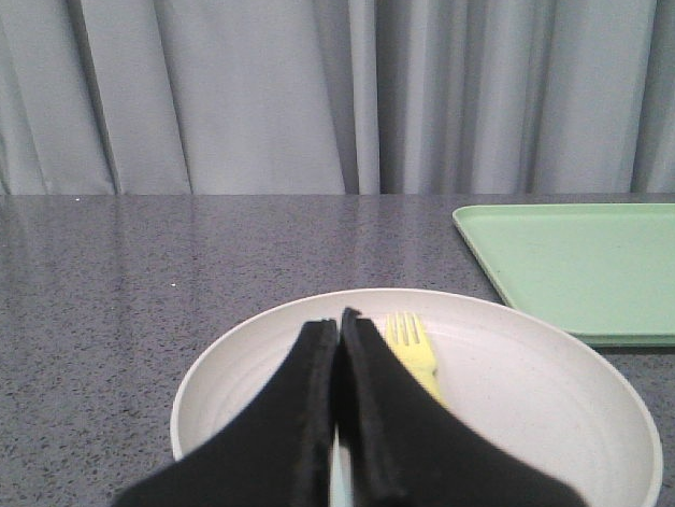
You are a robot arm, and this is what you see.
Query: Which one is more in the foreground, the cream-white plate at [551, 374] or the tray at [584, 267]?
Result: the cream-white plate
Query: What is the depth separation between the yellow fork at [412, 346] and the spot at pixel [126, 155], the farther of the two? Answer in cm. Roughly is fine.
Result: around 35cm
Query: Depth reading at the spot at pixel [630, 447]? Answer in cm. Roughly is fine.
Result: around 22cm
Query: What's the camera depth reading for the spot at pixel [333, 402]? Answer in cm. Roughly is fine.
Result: around 10cm
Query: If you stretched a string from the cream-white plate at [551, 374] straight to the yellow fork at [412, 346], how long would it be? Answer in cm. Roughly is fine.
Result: around 7cm
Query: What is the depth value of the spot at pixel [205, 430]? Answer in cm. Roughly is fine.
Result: around 23cm
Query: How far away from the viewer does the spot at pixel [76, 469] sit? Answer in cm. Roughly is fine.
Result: around 23cm
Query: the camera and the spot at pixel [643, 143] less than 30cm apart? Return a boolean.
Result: false
